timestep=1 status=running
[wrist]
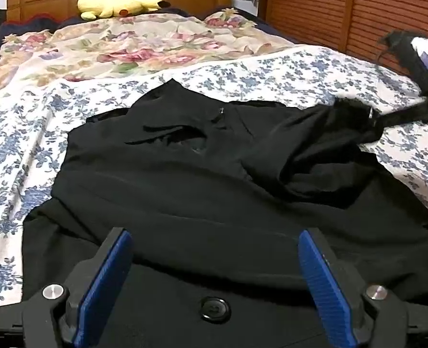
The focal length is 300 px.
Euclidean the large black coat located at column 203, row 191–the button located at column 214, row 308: 0.143 m
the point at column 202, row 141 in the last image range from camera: 0.426 m
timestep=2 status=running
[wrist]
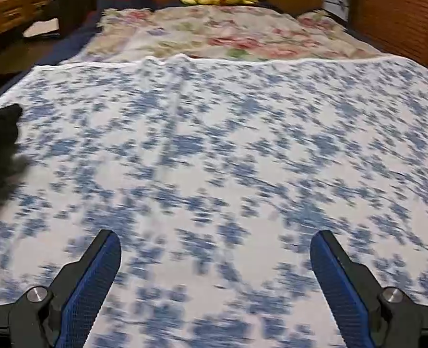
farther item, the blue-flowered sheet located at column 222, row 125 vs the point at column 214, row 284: the blue-flowered sheet located at column 222, row 125
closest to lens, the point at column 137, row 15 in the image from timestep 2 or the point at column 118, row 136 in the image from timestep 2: the point at column 118, row 136 in the image from timestep 2
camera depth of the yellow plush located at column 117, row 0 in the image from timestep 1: 1.287 m
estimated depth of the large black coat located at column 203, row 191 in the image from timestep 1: 0.323 m
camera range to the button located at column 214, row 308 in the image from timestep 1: 0.205 m
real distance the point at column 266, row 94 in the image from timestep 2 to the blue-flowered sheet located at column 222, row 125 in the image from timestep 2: 0.170 m
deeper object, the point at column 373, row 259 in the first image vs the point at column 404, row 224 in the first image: the point at column 404, row 224 in the first image
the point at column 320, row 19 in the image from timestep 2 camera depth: 1.428 m
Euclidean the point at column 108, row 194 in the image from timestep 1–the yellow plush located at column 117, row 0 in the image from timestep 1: 1.405 m
